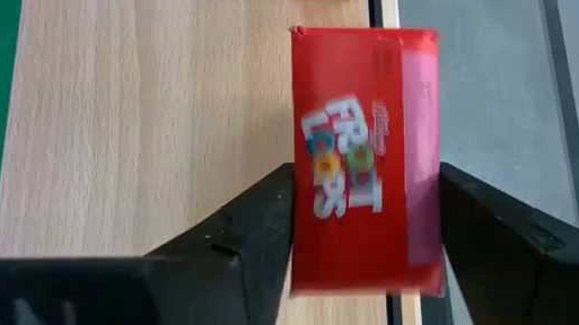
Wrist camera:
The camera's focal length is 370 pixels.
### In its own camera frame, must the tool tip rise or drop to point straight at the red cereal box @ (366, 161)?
up

